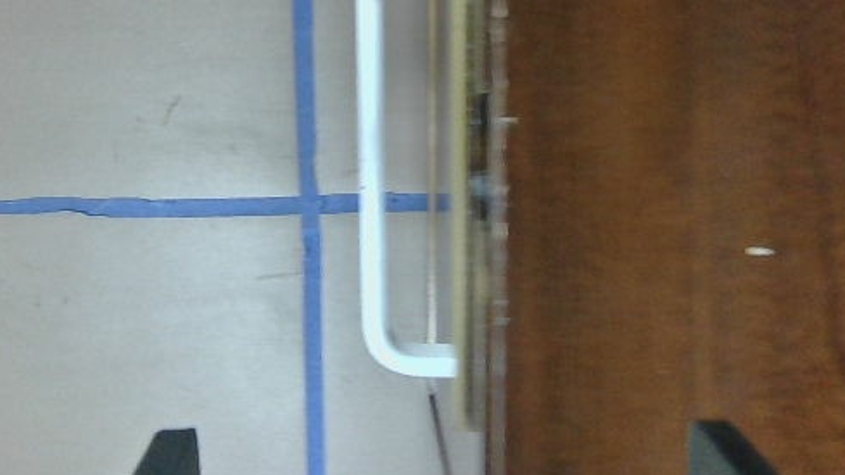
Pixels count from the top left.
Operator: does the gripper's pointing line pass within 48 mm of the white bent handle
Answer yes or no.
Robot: Yes
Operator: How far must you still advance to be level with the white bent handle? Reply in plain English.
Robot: Projected onto the approach axis, the distance from the fingertips to the white bent handle comes to 142 mm.
